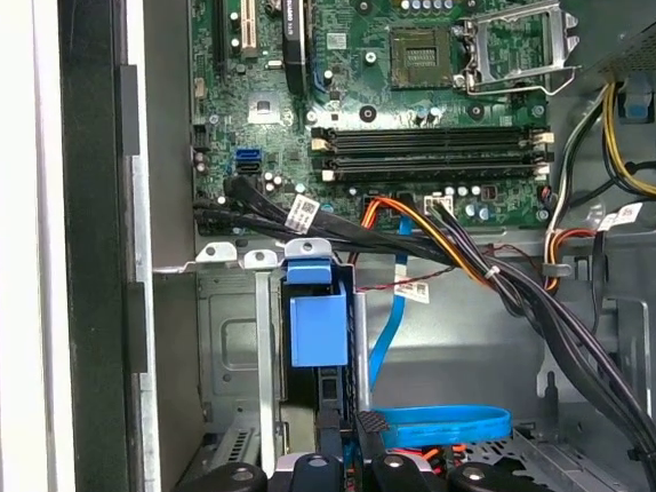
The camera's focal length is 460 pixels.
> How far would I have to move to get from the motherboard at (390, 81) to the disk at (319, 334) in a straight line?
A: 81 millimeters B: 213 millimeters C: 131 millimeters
B: 213 millimeters
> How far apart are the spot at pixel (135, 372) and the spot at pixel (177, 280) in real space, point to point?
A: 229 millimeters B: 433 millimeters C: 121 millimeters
C: 121 millimeters
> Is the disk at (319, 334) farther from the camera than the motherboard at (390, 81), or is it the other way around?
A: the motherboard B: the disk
A: the motherboard
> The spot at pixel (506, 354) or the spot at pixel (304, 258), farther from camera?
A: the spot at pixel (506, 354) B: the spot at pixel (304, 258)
A: the spot at pixel (506, 354)
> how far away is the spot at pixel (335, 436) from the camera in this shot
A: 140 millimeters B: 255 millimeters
A: 140 millimeters
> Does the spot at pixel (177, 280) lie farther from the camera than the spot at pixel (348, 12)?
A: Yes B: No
B: No
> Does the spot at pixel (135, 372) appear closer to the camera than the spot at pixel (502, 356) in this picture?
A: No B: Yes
B: Yes
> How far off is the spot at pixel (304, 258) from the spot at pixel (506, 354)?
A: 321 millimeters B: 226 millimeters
B: 226 millimeters
